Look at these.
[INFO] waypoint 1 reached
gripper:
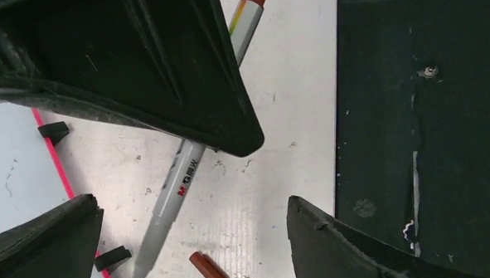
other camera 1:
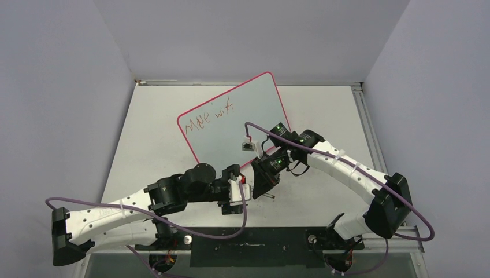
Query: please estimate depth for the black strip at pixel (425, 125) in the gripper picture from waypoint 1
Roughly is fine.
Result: The camera is 32 cm from the black strip at pixel (425, 125) in the gripper picture from waypoint 1.
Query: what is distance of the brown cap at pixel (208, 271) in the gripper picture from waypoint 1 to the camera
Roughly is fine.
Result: The camera is 32 cm from the brown cap at pixel (208, 271) in the gripper picture from waypoint 1.
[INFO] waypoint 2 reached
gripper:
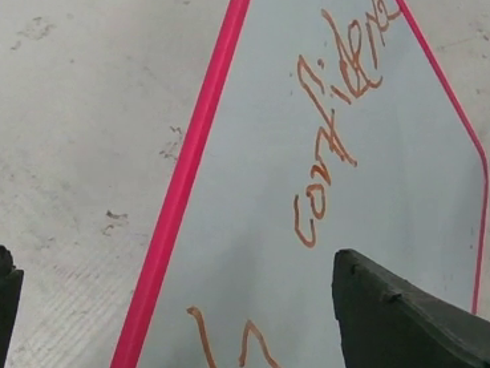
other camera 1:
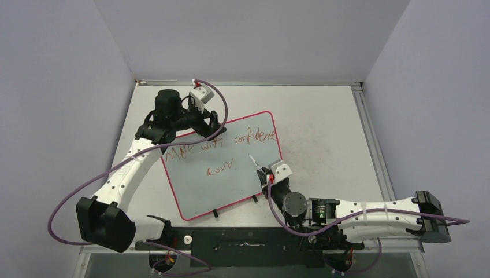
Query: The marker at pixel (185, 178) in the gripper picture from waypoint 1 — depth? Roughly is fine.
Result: Depth: 14 cm.
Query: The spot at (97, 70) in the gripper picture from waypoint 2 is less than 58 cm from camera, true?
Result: Yes
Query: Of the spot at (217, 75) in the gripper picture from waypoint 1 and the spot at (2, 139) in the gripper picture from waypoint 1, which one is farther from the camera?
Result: I'd go with the spot at (2, 139) in the gripper picture from waypoint 1.
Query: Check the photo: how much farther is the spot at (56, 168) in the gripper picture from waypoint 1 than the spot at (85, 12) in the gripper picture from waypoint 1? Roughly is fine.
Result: Around 25 cm deeper.
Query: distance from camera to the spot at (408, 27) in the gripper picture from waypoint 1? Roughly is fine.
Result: The camera is 35 cm from the spot at (408, 27) in the gripper picture from waypoint 1.
